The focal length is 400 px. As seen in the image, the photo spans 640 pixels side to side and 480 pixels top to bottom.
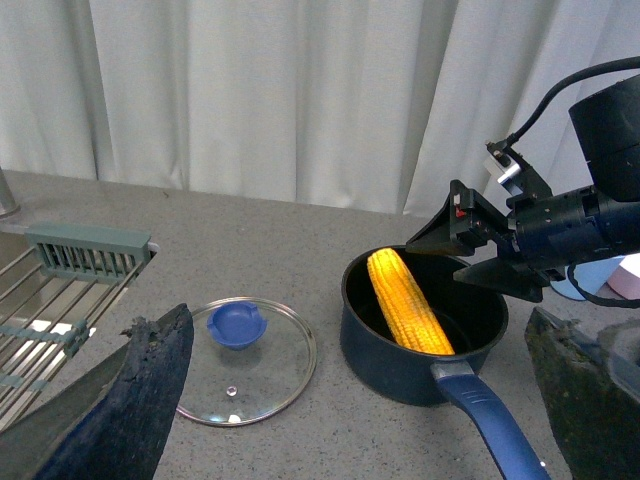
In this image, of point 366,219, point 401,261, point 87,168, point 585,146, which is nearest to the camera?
point 585,146

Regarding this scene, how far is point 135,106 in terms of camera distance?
0.671 metres

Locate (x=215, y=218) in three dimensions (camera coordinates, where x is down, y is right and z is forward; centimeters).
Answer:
(-4.7, -17.6, 67.8)

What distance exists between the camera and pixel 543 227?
0.932 feet

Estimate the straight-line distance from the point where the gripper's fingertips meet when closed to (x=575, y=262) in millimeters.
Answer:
252

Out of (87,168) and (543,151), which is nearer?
(543,151)

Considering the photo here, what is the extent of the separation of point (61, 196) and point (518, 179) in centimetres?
74.5

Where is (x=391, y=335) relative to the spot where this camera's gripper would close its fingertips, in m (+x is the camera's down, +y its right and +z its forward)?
(0.081, 0.070, 0.345)

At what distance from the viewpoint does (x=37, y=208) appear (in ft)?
2.239

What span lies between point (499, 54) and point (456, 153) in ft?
0.495

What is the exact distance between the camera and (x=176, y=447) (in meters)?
0.345

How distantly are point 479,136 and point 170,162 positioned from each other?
543mm

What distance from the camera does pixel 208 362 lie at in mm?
424

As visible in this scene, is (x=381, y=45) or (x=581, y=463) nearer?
(x=581, y=463)

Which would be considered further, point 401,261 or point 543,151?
point 543,151

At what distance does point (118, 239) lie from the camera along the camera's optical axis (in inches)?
23.89

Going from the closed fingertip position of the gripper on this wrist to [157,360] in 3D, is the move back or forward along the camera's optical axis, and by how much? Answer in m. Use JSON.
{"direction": "back", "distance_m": 0.023}

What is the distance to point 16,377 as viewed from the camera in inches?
18.08

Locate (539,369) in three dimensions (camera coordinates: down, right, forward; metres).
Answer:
(0.029, 0.052, 0.093)

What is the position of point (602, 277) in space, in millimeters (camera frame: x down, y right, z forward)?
(41, 372, 519)

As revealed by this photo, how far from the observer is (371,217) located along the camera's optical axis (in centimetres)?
70.7

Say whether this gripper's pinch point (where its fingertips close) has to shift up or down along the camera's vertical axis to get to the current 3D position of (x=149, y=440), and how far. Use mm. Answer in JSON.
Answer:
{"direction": "down", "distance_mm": 20}

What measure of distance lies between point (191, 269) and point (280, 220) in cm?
18.4

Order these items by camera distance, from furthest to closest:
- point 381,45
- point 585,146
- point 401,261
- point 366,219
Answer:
point 366,219
point 381,45
point 401,261
point 585,146

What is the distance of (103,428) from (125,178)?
0.789m

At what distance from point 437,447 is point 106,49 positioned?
0.708m

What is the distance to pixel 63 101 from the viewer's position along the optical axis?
688 millimetres
